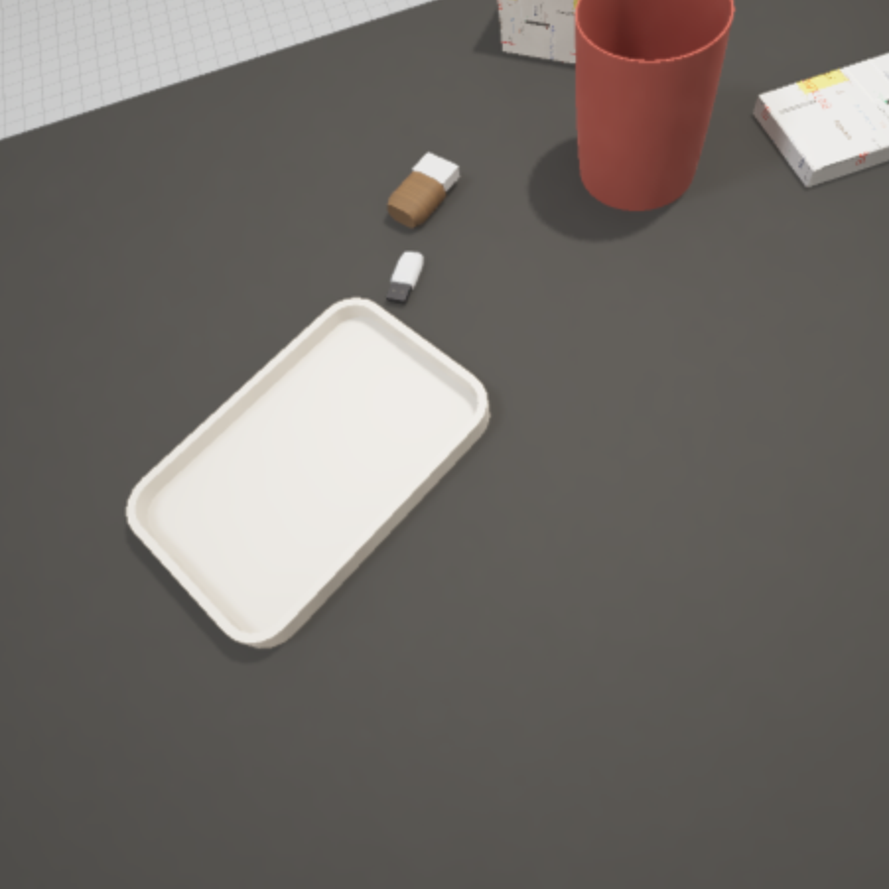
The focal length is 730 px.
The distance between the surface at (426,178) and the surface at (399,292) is 8.0 centimetres.
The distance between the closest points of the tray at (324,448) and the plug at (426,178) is 6.5 centimetres.
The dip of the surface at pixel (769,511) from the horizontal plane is 0°.
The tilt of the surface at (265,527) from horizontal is 0°.
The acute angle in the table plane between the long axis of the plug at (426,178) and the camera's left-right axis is 54°.
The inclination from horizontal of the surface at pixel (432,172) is 7°.
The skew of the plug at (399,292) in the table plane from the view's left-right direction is 72°.
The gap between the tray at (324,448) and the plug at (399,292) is 1.1 centimetres.
